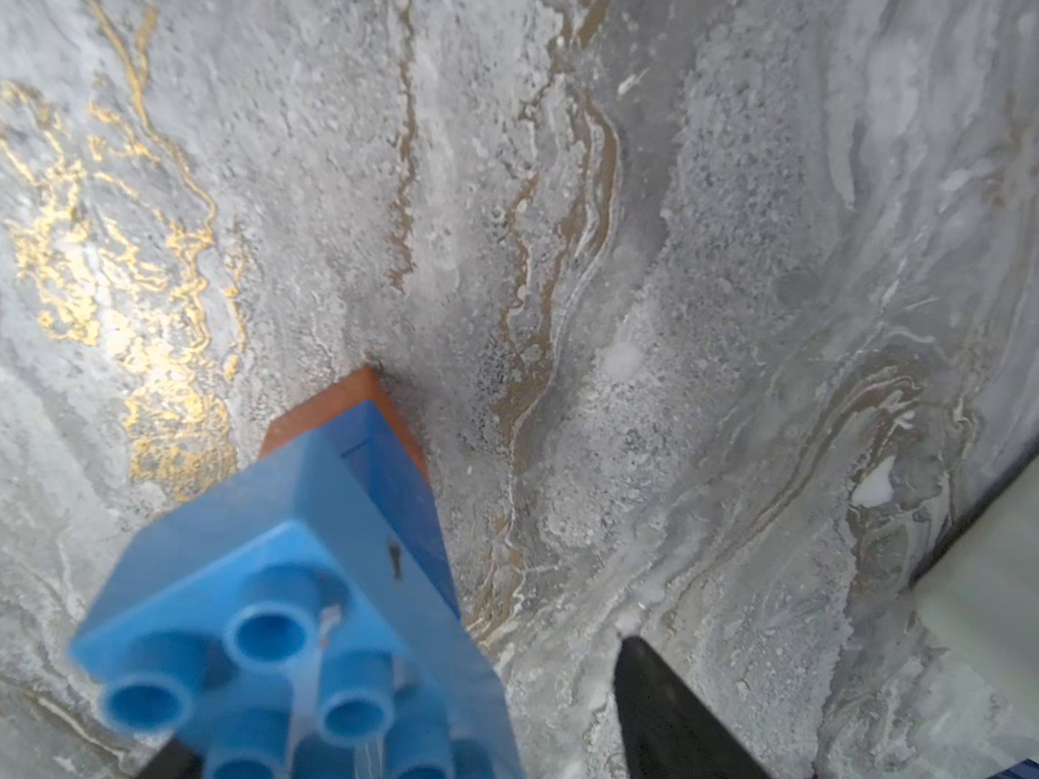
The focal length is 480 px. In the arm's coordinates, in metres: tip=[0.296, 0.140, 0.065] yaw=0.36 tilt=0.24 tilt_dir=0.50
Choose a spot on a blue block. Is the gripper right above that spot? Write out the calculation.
Blue block: pixel (272, 638)
Where the gripper would land: (458, 669)
Offset right in the image ≈ -0.027 m
Offset up in the image ≈ 0.040 m
Image right, in the arm's axes = (cos(yaw), sin(yaw)) = (cos(0.36), sin(0.36)) = (0.936, 0.352)
Image up, in the arm's axes = (-sin(yaw), cos(yaw)) = (-0.352, 0.936)
Move = offset right * image right + offset up * image up = -0.027 * (0.936, 0.352) + 0.040 * (-0.352, 0.936) = (-0.039, 0.028) m
New position = tip + move = (0.296, 0.140) + (-0.039, 0.028) = (0.257, 0.168) m
Distance to move = sqrt((-0.039)^2 + 0.028^2) = 0.048 m
Lined up (within 0.02 m)? 0.048 >= 0.02, so no
